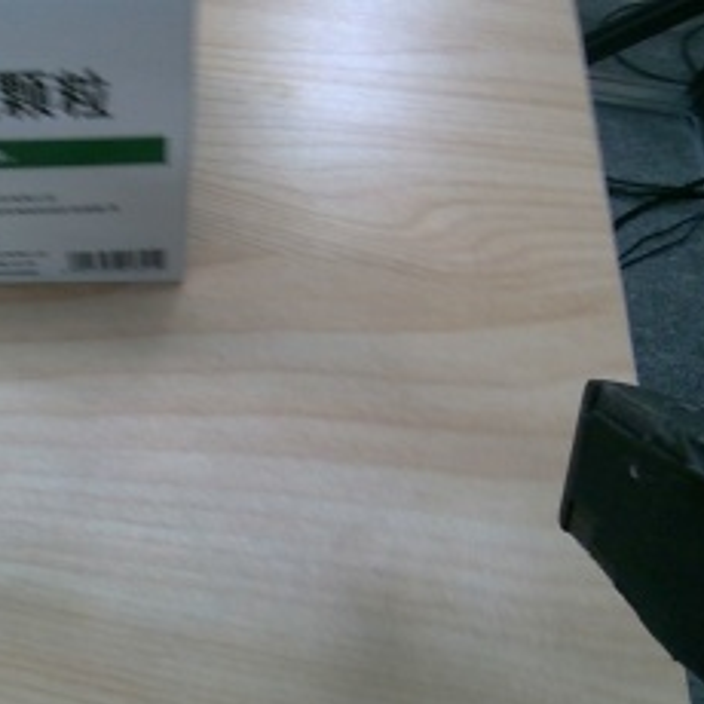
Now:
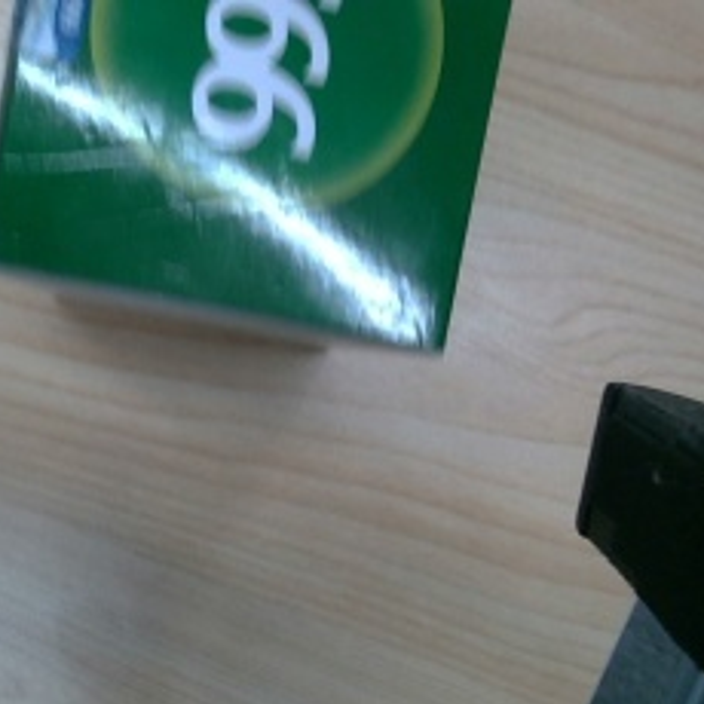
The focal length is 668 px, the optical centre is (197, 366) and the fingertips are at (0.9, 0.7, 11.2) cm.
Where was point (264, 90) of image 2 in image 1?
out of view
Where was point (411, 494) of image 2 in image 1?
[324, 413]
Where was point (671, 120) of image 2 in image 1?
[435, 73]
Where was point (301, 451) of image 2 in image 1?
[177, 390]
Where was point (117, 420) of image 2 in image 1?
out of view
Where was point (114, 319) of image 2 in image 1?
out of view
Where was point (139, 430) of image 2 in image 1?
out of view
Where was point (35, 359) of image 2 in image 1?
out of view
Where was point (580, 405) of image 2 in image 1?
[472, 291]
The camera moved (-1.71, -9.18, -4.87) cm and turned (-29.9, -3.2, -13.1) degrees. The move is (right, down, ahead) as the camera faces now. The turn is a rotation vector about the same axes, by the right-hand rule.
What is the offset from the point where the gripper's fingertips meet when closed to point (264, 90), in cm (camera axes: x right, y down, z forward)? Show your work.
In image 1: out of view, so can't triangulate
Depth by eye ≈ 9.9 cm
Right of the camera = (x - centre x) × depth / focal length = (264 - 197) × 9.9 / 668 = 1.0 cm
Down from the camera = (y - centre y) × depth / focal length = (90 - 366) × 9.9 / 668 = -4.1 cm
Offset = (right, down, depth) - fingertips = (1.0, -4.1, 9.9) - (0.9, 0.7, 11.2) = (0.1, -4.8, -1.3) cm
If I closed now, would that point be between the fingertips? no
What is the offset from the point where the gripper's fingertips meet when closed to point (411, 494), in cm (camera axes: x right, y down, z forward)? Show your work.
In image 1: (324, 413)
Lens distortion: small
Without the rotation = (324, 413) rotated by (29.9, 3.2, 13.1) degrees = (406, 81)
Disparity in y = 81 - 494 = -413 px
Pixels from centre = 81 - 366 = -285 px
Depth = (focal length × move down - pixels from centre × move ahead) / disparity = (668 × (-9.18) - (-285) × (-4.87)) / (-413) = (-6132.24 - 1387.95) / (-413) = -7520.19 / (-413) = 18.2 cm
Right of the camera = (x - centre x) × depth / focal length = (411 - 197) × 18.2 / 668 = 5.8 cm
Down from the camera = (y - centre y) × depth / focal length = (494 - 366) × 18.2 / 668 = 3.5 cm
Offset = (right, down, depth) - fingertips = (5.8, 3.5, 18.2) - (0.9, 0.7, 11.2) = (4.9, 2.8, 7.0) cm
If I closed now, would that point be between the fingertips? no
